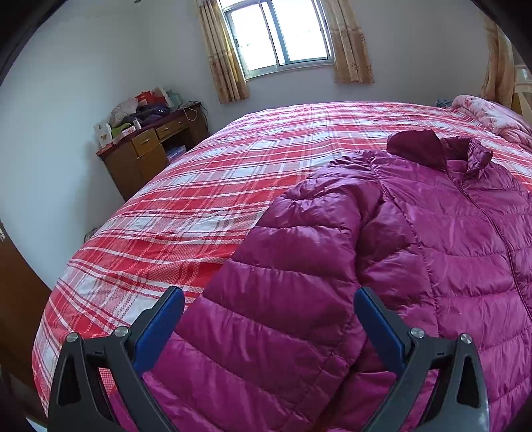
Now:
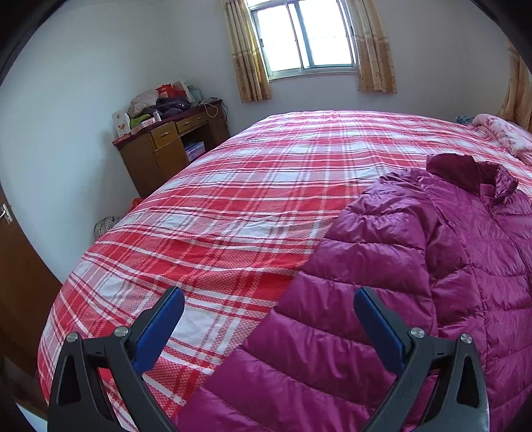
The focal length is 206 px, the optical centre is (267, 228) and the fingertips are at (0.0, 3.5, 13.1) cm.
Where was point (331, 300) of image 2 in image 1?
[248, 284]
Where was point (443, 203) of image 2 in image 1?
[393, 181]
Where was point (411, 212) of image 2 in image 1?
[344, 191]
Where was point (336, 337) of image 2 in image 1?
[250, 320]
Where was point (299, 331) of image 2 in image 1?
[217, 314]
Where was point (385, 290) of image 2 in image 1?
[298, 273]
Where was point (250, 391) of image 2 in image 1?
[171, 366]
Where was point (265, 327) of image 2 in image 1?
[191, 310]
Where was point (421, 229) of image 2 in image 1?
[355, 208]
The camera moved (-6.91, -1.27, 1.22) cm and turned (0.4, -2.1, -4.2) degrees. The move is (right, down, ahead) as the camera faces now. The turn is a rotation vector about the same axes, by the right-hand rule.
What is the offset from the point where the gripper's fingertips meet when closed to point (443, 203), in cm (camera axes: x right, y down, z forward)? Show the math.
In image 1: (393, 181)
Lens distortion: too large to triangulate
Depth by eye ≈ 20.3 cm
Right of the camera ≈ 24.0 cm
Down from the camera ≈ -3.4 cm
Offset = (right, down, depth) - fingertips = (24.0, -3.4, 20.3) - (0.0, 3.5, 13.1) = (24.0, -6.9, 7.2) cm
Between the fingers? no
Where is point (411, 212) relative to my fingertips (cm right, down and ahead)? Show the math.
In image 1: (344, 191)
Lens distortion: too large to triangulate
Depth by eye ≈ 18.6 cm
Right of the camera ≈ 15.8 cm
Down from the camera ≈ -1.9 cm
Offset = (right, down, depth) - fingertips = (15.8, -1.9, 18.6) - (0.0, 3.5, 13.1) = (15.8, -5.4, 5.5) cm
Between the fingers? no
